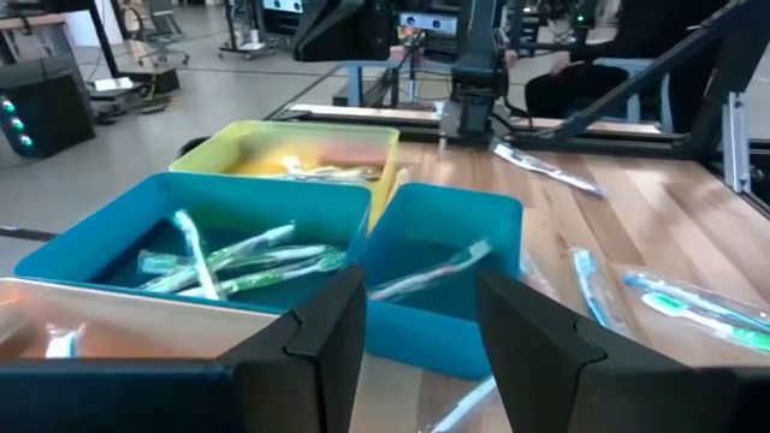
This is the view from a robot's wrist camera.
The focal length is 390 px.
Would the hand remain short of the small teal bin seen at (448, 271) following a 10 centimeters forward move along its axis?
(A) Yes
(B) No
(A) Yes
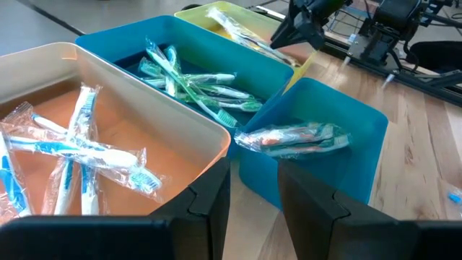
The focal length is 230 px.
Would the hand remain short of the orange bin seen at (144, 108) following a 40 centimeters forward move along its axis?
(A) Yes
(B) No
(B) No
